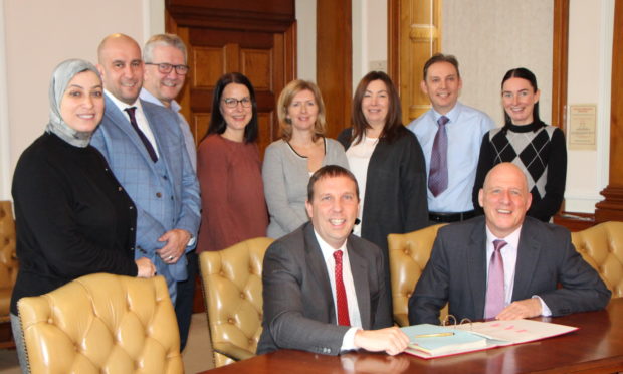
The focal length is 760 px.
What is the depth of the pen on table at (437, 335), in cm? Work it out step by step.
Edge pixels: (415, 336), (454, 334)
Physical span ≈ 12.1 cm
Span in the image = sqrt((454 - 415)^2 + (336 - 334)^2) = 39 px
Depth = focal length * physical span / span in the image = 760 * 12.1 / 39 = 235.8 cm
